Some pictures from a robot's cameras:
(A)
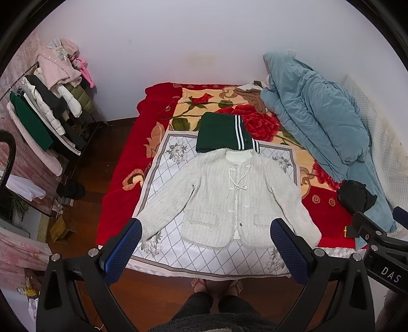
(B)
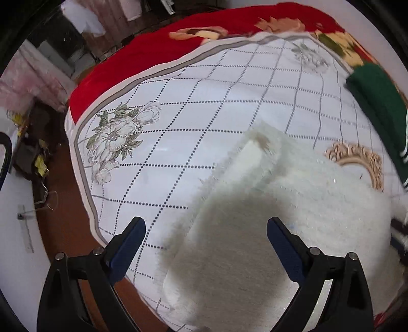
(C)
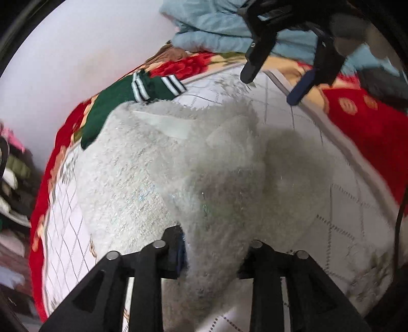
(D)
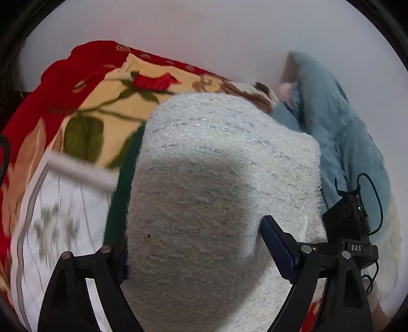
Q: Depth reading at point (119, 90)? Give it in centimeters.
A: 39.2 cm.
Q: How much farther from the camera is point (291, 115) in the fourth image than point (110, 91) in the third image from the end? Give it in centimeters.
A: 30.5 cm.
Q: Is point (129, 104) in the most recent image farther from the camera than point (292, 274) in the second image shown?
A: Yes.
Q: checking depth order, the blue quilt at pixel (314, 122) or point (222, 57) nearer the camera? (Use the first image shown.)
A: The blue quilt at pixel (314, 122).
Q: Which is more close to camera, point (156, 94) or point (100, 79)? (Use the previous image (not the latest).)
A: Point (156, 94).
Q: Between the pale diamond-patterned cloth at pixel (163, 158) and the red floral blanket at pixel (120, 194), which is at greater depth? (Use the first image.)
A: The pale diamond-patterned cloth.
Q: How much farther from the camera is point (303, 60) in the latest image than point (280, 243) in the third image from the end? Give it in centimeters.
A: 43.2 cm.
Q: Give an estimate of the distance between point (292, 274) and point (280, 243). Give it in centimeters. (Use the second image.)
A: 2.3 cm.
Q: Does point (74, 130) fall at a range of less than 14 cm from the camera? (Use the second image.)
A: No.
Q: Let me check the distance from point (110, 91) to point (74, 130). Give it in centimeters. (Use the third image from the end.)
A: 13.3 cm.
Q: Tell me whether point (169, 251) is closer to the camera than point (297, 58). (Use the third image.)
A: Yes.
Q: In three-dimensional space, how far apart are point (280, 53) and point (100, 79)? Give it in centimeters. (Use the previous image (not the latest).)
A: 114.3 cm.
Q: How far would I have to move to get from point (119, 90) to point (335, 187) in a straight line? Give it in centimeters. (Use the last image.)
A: 85.2 cm.
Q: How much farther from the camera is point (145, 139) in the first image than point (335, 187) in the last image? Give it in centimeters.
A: 48.0 cm.
